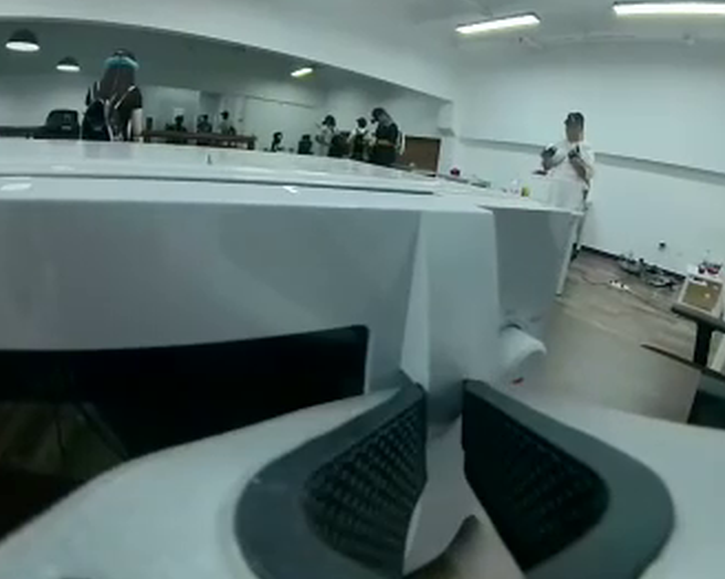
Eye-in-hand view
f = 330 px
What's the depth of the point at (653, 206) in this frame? about 126.8 inches
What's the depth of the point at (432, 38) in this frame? about 176.0 inches
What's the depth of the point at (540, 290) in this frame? about 6.1 inches
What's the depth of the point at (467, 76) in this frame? about 196.2 inches
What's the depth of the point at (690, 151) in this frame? about 103.0 inches
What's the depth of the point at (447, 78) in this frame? about 195.7 inches
